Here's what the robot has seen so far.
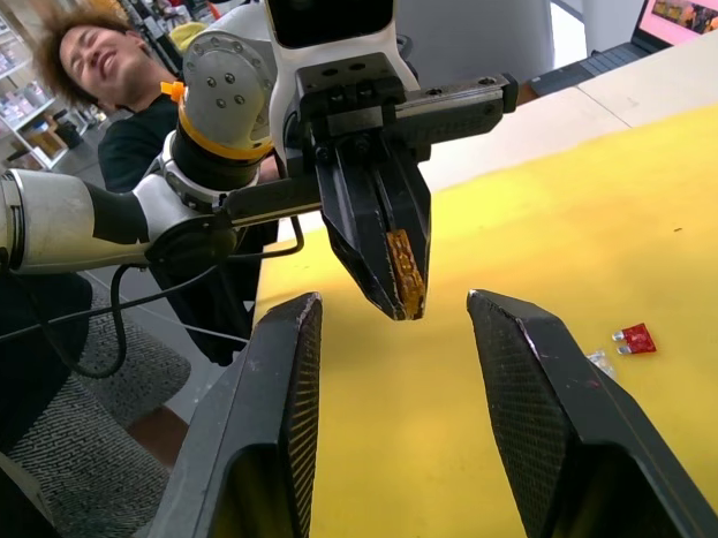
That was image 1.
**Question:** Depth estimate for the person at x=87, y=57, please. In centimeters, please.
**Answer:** 86.4

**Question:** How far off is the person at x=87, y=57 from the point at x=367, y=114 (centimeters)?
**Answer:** 95.6

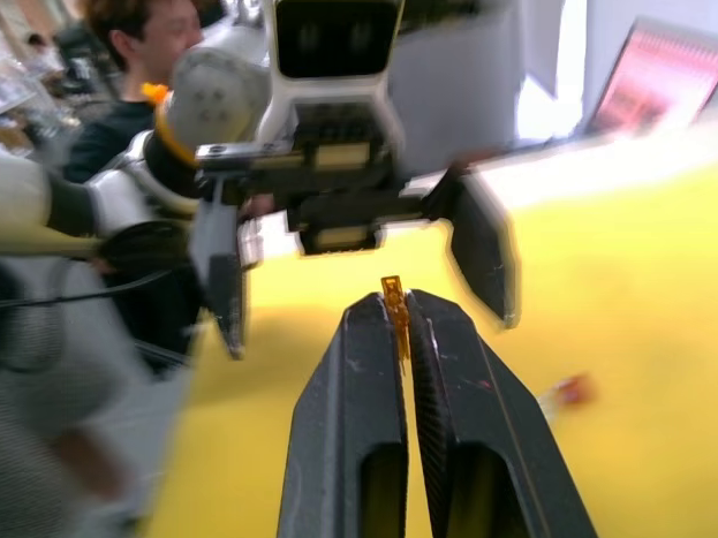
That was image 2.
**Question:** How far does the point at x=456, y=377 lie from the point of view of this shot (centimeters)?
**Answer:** 6.7

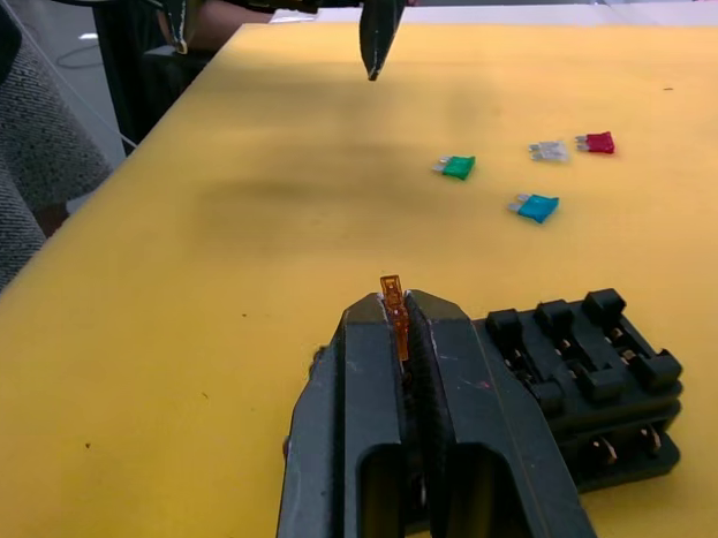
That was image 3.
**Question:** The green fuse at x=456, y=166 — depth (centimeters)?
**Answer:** 24.0

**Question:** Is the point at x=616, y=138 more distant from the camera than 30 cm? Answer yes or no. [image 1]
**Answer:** Yes

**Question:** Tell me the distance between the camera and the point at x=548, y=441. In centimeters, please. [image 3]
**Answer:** 6.1

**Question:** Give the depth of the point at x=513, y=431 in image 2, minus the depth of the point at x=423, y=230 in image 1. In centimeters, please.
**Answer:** -6.9

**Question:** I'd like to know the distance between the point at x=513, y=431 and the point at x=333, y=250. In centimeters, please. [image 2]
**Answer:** 15.2

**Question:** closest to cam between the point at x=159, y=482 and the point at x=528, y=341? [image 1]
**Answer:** point at x=528, y=341

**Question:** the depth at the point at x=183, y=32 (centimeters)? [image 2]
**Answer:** 84.0

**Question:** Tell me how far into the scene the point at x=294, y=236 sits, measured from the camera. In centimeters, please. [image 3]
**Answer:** 20.7

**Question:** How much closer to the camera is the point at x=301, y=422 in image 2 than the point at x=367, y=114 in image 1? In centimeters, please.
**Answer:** 9.0

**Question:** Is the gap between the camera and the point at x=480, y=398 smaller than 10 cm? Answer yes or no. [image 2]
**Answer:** Yes

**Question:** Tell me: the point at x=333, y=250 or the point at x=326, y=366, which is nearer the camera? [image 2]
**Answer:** point at x=326, y=366

